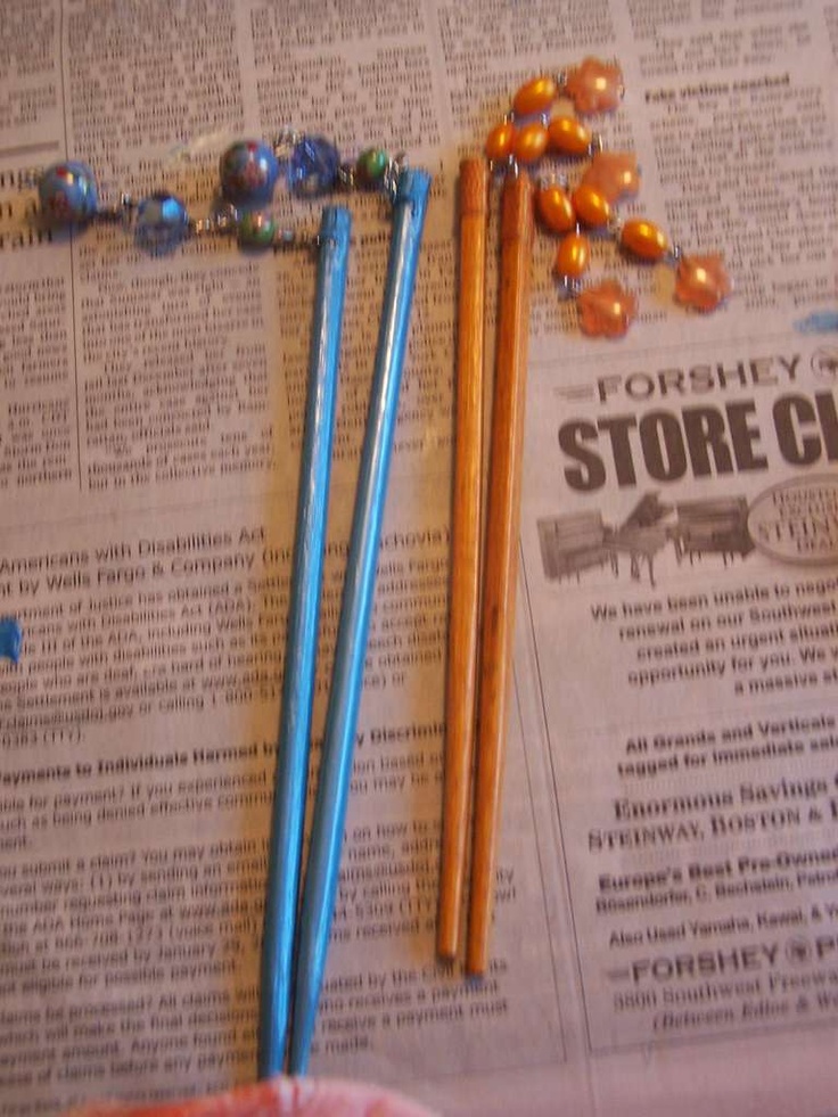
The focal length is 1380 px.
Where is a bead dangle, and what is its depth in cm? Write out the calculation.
Pixel: (231, 200)
Edges: (40, 214), (399, 173)
Span in the image = √((399 − 40)² + (214 − 173)²) = 361 px
Physical span ≈ 8.4 cm
Depth = focal length × physical span ÷ span in the image = 1380 × 8.4 ÷ 361 = 32.1 cm
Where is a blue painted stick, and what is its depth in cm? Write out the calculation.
Pixel: (358, 613)
Edges: (296, 1070), (412, 175)
Span in the image = √((412 − 296)² + (1070 − 175)²) = 902 px
Physical span ≈ 19.0 cm
Depth = focal length × physical span ÷ span in the image = 1380 × 19.0 ÷ 902 = 29.1 cm
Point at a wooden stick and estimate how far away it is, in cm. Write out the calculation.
Pixel: (500, 551)
Edges: (477, 972), (523, 170)
Span in the image = √((523 − 477)² + (972 − 170)²) = 803 px
Physical span ≈ 17.2 cm
Depth = focal length × physical span ÷ span in the image = 1380 × 17.2 ÷ 803 = 29.6 cm
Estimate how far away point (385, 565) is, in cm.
30.1
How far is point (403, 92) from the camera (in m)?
0.332
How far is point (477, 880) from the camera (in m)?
0.281
